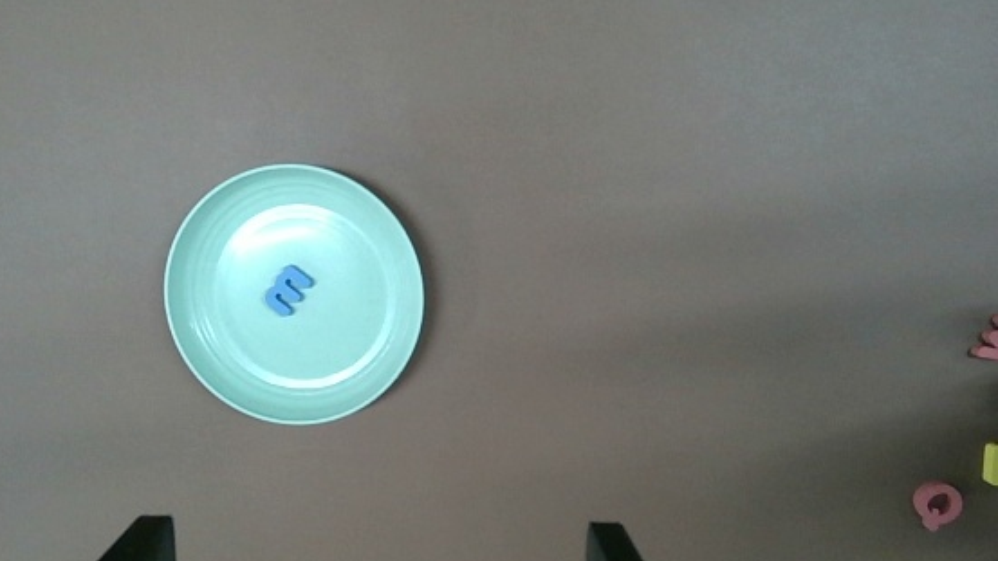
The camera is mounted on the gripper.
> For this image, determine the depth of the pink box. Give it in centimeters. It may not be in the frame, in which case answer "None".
None
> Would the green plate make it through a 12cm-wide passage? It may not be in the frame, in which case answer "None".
no
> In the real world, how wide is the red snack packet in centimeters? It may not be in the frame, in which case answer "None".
None
